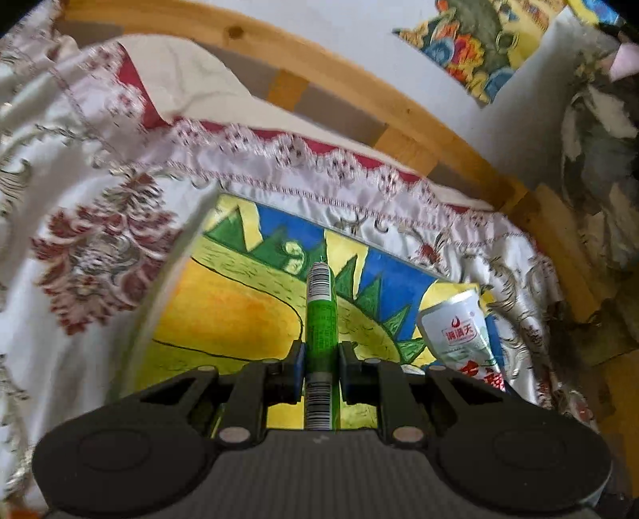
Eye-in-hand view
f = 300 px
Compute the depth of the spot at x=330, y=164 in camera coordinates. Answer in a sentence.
The spot at x=330, y=164 sits 359 mm from the camera.
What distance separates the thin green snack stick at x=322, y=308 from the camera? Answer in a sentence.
The distance from the camera to the thin green snack stick at x=322, y=308 is 152 mm.
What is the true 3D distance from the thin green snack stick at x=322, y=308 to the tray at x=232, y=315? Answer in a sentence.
A straight line from the thin green snack stick at x=322, y=308 to the tray at x=232, y=315 would be 114 mm long.
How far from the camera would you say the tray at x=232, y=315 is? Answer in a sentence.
From the viewpoint of this photo, the tray at x=232, y=315 is 236 mm away.
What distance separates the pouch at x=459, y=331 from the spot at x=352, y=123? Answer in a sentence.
The vector from the pouch at x=459, y=331 to the spot at x=352, y=123 has a length of 372 mm.
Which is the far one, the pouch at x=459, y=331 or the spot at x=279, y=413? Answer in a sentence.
Measured from the camera, the farther of the pouch at x=459, y=331 and the spot at x=279, y=413 is the spot at x=279, y=413.
